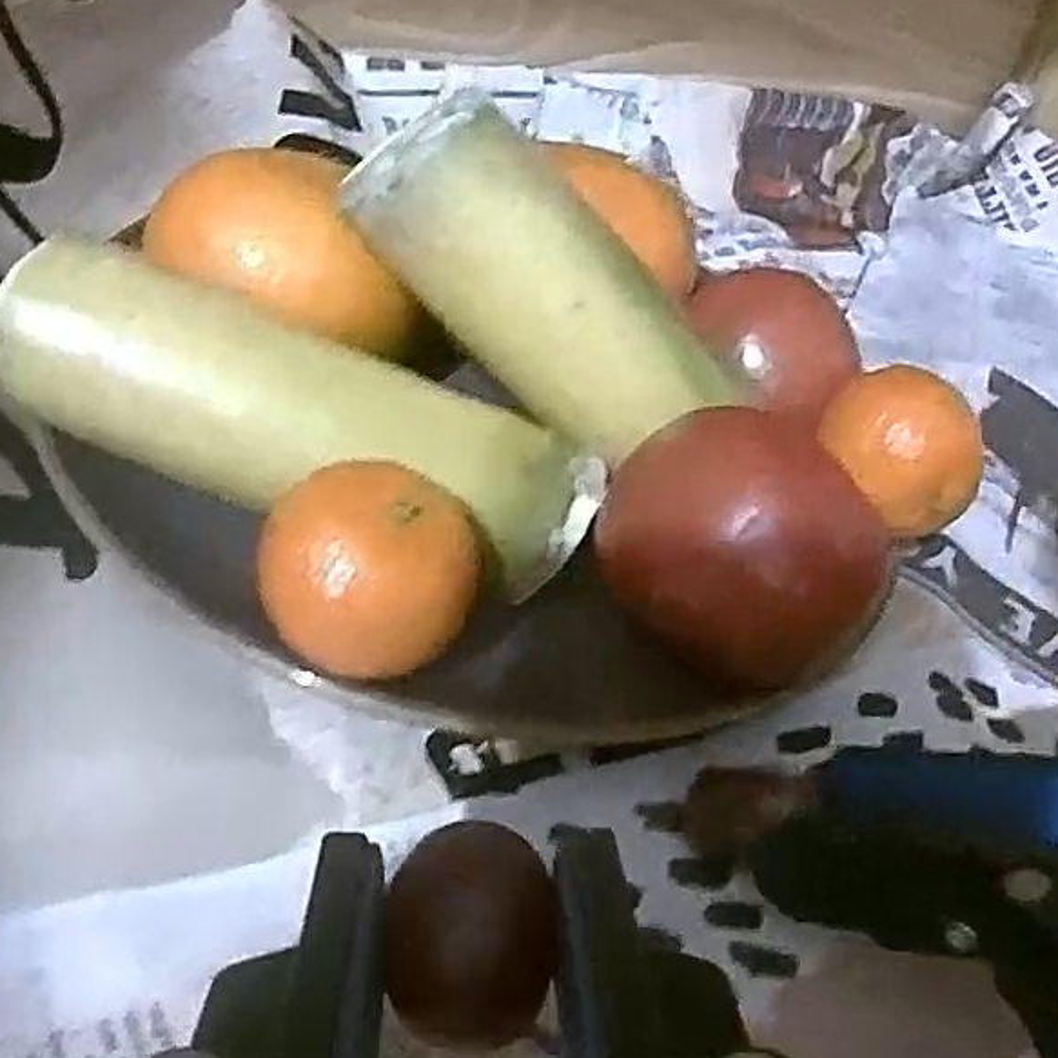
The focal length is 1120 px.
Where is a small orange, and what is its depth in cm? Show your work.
Position in the image: (371, 567)
Endpoints: (256, 572), (483, 572)
Apparent size = 483 - 256 = 227 px
Actual size ~ 3.5 cm
Depth = focal length * actual size / apparent size = 1120 * 3.5 / 227 = 17.3 cm
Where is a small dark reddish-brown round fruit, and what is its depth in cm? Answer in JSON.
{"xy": [470, 933], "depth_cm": 11.0}
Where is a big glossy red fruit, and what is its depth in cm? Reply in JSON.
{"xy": [739, 548], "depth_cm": 17.3}
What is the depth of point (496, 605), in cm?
20.2
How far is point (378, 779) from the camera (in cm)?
18.8
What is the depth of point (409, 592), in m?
0.17
